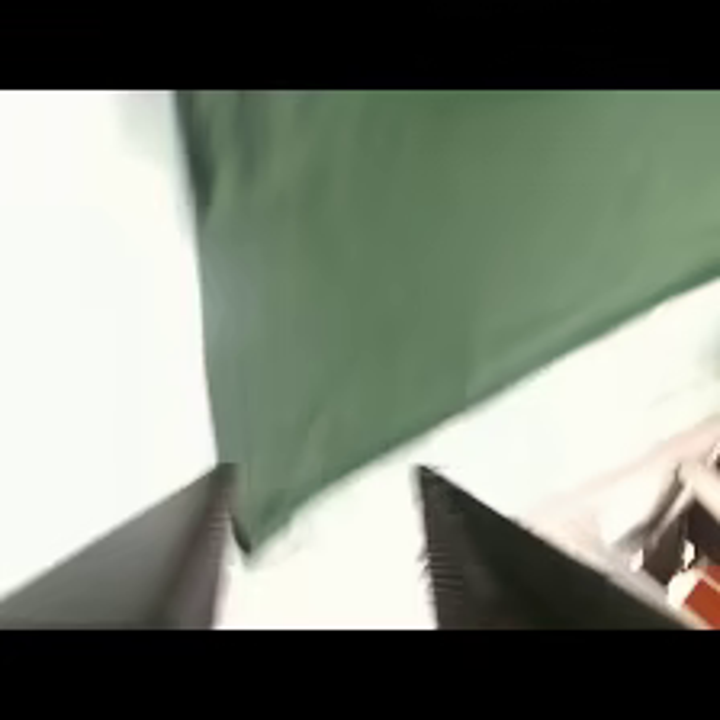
1. i need the depth for point x=36, y=445
(1) 23 cm
(2) 6 cm
(3) 11 cm
(4) 48 cm
1
2. Checking: how far is point x=525, y=223 from my camera right now?
(1) 31 cm
(2) 65 cm
(3) 15 cm
1
3. Estimate the camera's range to point x=136, y=159.
(1) 20 cm
(2) 29 cm
1
4. Looking from the camera, how much further away is point x=666, y=139 than point x=464, y=126?
(1) 8 cm
(2) 78 cm
(3) 37 cm
(4) 18 cm
1
